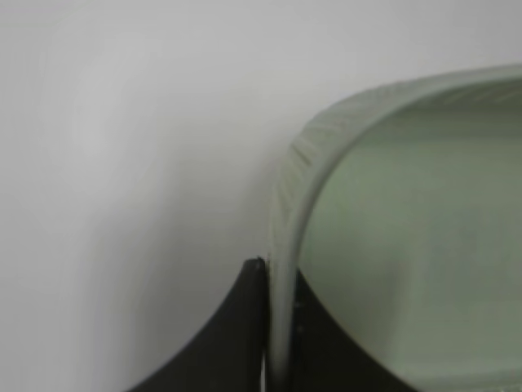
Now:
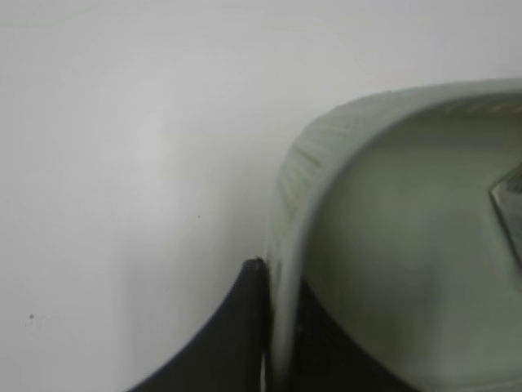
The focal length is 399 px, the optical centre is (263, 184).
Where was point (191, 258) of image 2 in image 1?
[160, 248]
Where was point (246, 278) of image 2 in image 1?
on the gripper
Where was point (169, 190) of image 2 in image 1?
[150, 185]
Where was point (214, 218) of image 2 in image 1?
[187, 216]
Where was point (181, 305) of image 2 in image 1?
[145, 287]
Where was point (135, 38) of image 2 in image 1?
[141, 42]
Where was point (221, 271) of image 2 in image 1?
[185, 263]
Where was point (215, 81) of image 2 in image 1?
[208, 95]
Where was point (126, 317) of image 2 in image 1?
[94, 292]
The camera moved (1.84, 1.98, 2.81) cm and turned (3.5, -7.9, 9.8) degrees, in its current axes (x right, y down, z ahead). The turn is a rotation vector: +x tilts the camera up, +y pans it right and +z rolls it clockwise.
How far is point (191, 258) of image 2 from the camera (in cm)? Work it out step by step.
Match in image 1: (160, 248)
Lens distortion: small
Without the rotation = (160, 248) rotated by (-3.5, 7.9, -9.8) degrees = (230, 283)
Shift in x = 230 - 191 = 39 px
Pixels from centre = 230 - 263 = -33 px
Depth = (focal length * move right - pixels from centre * move ahead) / shift = (399 * 1.84 - (-33) * 2.81) / 39 = (734.16 - (-92.73)) / 39 = 826.89 / 39 = 21.2 cm
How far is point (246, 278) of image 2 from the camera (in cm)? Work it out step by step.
Match in image 1: it moves with the camera, so can't triangulate
Estimated depth: about 10.3 cm
